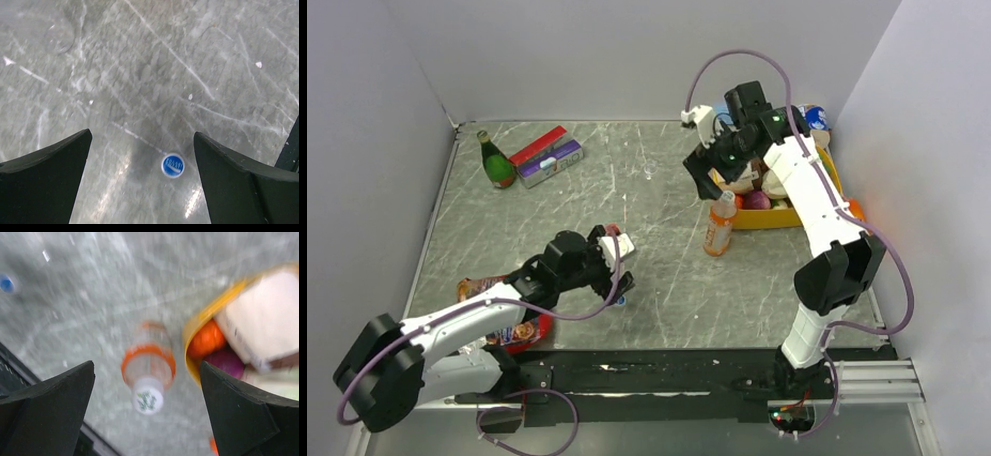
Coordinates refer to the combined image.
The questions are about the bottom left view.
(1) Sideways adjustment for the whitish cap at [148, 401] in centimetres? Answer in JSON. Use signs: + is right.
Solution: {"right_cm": 0.1}
